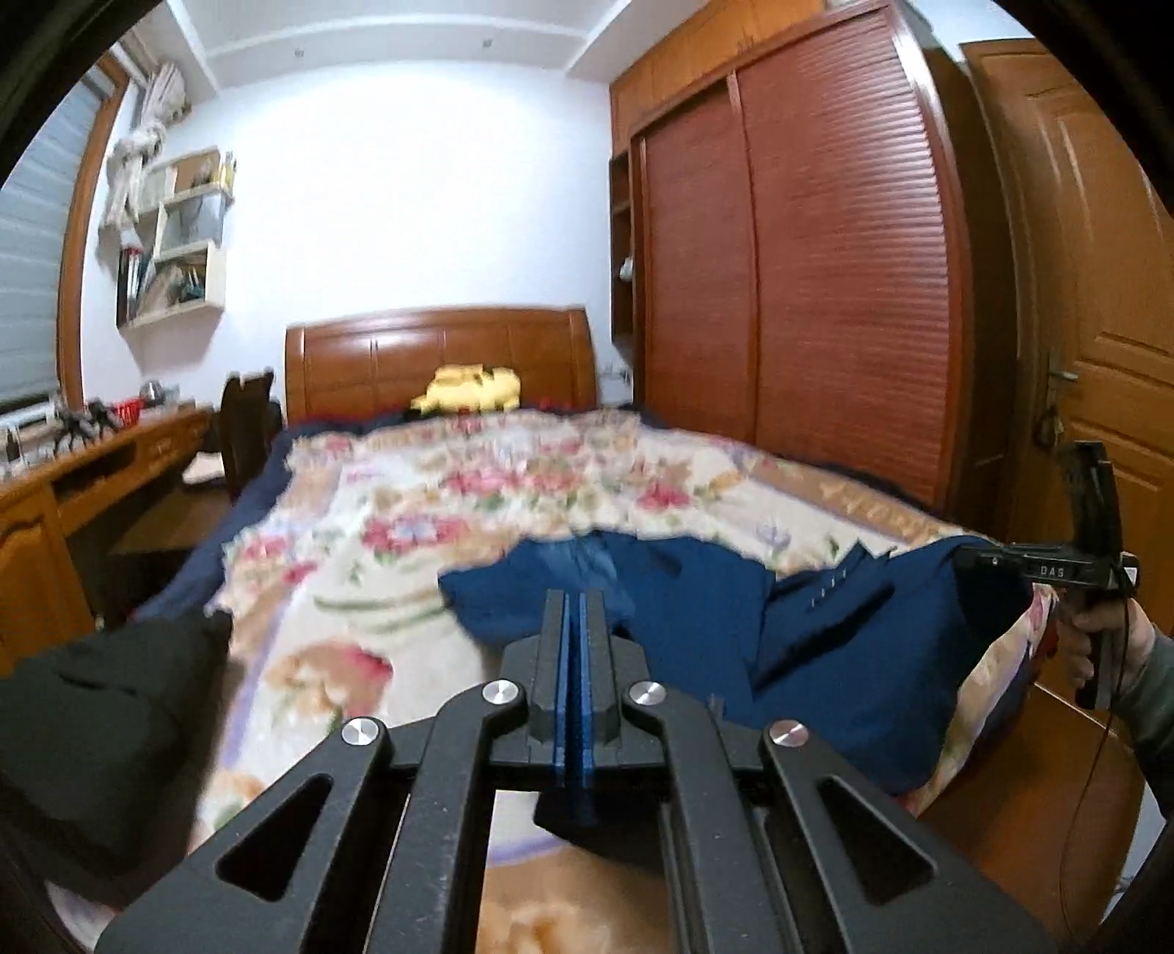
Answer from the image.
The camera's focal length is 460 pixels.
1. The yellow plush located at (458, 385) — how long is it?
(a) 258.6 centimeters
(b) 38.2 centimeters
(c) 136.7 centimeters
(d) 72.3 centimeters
(b)
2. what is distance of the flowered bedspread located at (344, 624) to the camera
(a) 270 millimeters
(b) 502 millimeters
(b)
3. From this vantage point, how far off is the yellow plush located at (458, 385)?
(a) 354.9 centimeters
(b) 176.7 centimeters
(b)
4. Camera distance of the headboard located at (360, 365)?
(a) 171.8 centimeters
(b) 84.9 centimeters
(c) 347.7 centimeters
(a)
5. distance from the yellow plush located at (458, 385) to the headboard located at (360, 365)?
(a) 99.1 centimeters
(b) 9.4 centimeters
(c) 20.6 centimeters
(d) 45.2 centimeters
(d)
